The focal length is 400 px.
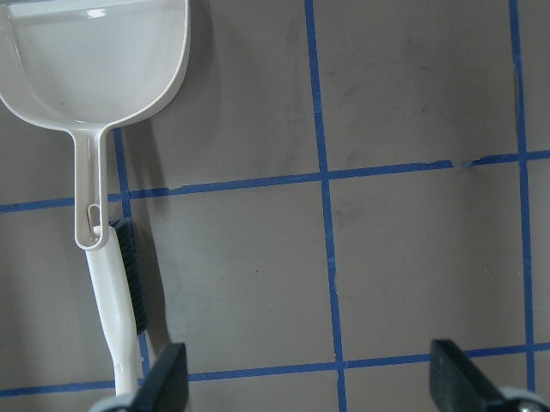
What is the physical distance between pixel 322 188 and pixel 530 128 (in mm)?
255

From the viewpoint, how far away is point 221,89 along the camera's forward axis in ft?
1.55

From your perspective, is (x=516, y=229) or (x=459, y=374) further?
(x=516, y=229)

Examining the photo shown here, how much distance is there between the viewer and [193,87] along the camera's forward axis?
0.47 m

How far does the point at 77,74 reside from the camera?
473 mm

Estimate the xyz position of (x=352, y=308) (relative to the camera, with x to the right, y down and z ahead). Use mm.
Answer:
(90, 131, 493)

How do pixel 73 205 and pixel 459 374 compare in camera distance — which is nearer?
pixel 459 374

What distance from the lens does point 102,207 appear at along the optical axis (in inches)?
16.12

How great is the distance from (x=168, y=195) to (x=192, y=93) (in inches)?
4.98

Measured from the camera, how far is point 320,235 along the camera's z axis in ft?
1.59

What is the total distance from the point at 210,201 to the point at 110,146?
13.8 centimetres

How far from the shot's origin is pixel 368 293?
49.1 cm

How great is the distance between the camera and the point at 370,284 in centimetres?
49.0

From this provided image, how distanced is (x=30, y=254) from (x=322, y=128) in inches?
15.60

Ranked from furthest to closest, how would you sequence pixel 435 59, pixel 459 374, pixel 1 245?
pixel 1 245, pixel 435 59, pixel 459 374

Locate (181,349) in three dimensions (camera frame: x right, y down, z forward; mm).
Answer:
(-35, 52, 142)

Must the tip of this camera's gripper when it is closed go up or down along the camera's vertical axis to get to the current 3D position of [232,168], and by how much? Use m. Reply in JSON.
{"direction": "up", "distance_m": 0.102}

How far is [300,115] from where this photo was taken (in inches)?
18.60

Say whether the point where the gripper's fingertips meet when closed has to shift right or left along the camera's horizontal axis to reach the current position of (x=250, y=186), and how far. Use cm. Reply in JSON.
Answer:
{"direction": "left", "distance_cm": 4.7}

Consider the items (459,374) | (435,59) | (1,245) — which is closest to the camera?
(459,374)

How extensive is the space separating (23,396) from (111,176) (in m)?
0.31

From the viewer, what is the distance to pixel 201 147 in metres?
0.48

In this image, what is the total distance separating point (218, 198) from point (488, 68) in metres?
0.35

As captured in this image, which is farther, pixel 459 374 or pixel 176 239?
pixel 176 239

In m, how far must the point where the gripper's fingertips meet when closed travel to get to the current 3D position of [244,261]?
0.34

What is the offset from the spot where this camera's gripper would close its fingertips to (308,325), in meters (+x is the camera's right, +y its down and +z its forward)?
(0.025, 0.093, 0.336)

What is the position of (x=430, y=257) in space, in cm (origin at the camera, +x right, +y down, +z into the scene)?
(18.3, 6.6, 48.5)
